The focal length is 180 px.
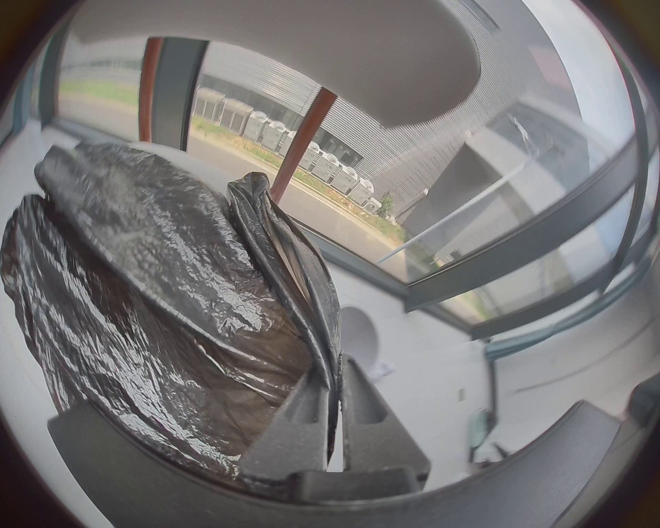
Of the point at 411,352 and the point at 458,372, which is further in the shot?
the point at 458,372

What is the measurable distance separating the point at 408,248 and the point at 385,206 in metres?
0.290

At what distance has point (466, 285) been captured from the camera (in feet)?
2.605

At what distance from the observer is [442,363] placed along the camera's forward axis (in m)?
1.146

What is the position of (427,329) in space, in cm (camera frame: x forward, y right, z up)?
(118.7, 72.9, -48.8)

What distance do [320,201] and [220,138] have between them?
0.454 metres

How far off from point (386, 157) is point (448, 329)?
5.235 feet

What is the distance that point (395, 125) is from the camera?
1.413ft

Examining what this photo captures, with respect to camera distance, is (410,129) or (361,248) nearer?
(410,129)

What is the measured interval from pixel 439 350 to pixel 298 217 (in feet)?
4.593

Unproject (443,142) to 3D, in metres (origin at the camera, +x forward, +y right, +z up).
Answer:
(0.437, 0.362, 0.388)

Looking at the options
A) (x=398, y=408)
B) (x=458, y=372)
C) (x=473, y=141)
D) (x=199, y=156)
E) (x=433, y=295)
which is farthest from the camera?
(x=458, y=372)

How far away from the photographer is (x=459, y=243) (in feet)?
2.561

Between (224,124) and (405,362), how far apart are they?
1.396 metres

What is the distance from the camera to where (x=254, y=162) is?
57.2 centimetres

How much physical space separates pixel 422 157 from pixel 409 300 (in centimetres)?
85.5

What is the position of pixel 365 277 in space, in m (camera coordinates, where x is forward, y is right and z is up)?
(0.961, 0.194, -0.074)

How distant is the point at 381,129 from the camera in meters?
0.448

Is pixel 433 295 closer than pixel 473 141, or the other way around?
pixel 473 141

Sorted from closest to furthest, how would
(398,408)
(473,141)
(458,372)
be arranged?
(473,141) < (398,408) < (458,372)

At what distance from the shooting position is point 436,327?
128.2 cm

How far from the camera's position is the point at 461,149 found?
1.443ft

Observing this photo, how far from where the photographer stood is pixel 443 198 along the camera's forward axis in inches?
23.80
